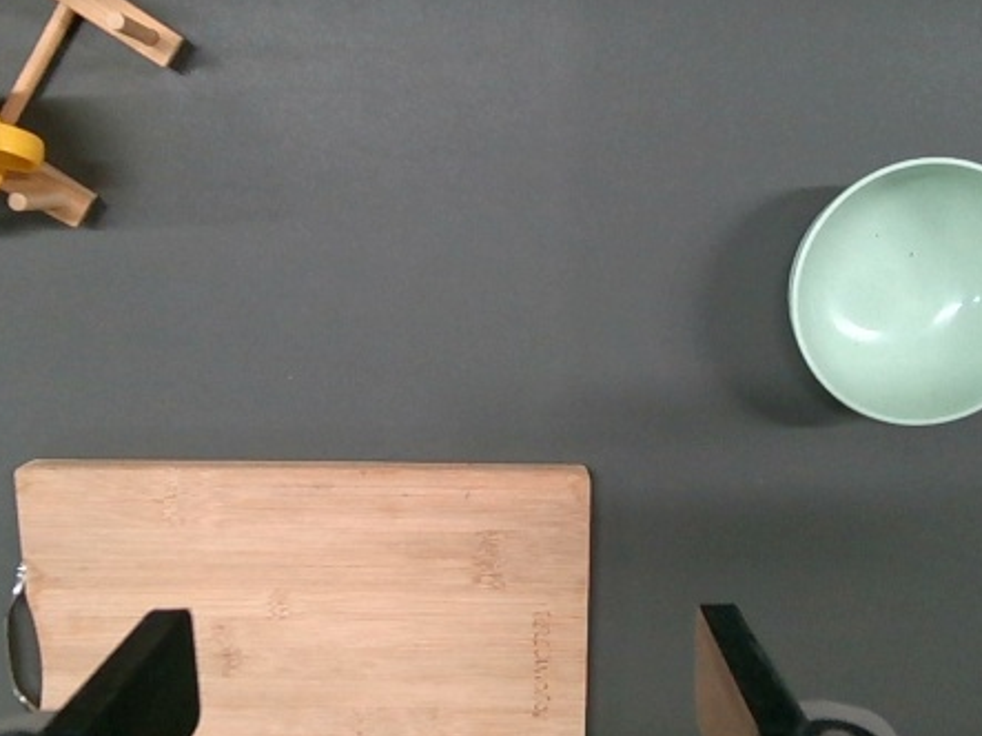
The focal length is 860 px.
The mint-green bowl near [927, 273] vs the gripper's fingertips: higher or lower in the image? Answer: higher
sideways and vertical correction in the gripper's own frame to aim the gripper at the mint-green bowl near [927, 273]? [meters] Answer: right 0.24 m and up 0.07 m
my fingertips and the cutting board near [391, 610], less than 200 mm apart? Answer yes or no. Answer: no
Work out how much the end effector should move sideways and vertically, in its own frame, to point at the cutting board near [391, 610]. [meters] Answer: left 0.06 m and down 0.13 m
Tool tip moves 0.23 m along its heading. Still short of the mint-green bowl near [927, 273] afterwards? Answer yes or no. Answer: yes
